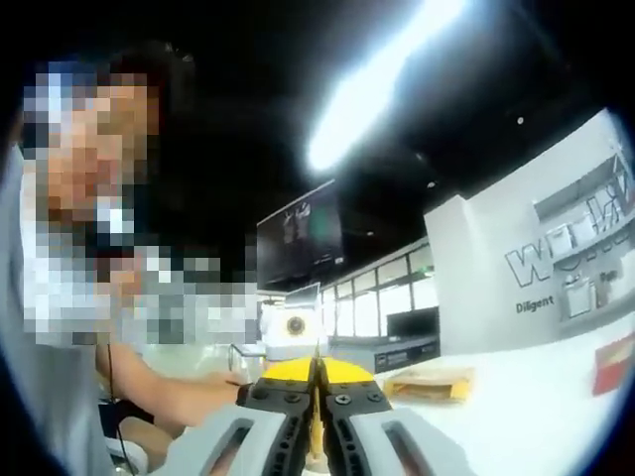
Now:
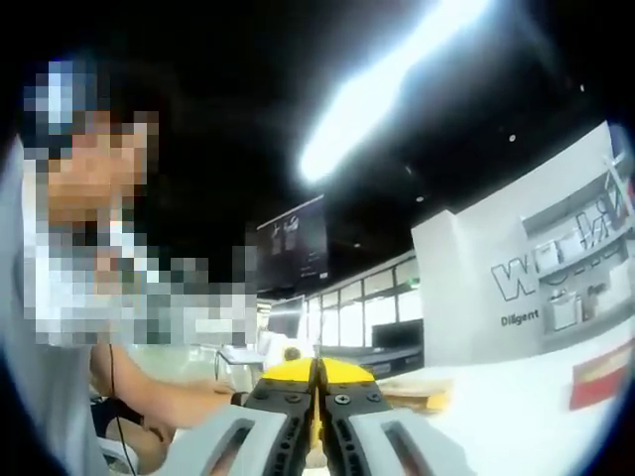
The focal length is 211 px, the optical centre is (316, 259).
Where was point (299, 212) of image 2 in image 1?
[309, 199]
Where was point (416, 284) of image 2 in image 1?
[430, 271]
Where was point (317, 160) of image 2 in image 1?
[324, 150]
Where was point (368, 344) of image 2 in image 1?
[384, 333]
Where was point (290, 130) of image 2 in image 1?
[296, 120]
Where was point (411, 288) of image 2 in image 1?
[425, 275]
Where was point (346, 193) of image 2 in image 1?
[357, 181]
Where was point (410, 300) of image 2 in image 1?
[424, 288]
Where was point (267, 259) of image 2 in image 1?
[279, 248]
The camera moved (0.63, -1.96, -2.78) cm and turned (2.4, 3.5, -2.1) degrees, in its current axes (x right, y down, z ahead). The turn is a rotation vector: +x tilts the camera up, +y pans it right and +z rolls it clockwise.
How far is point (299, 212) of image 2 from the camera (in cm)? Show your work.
Same point in image 1: (309, 199)
Lens distortion: small
Without the rotation = (309, 199) rotated by (-2.4, -3.5, 2.1) degrees = (298, 208)
Disparity in y = 208 − 212 = -4 px, too small to triangulate
Depth by eye ≈ 90.0 cm
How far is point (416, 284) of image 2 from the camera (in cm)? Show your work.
Same point in image 1: (430, 271)
Lens distortion: too large to triangulate
Depth by eye ≈ 350.1 cm
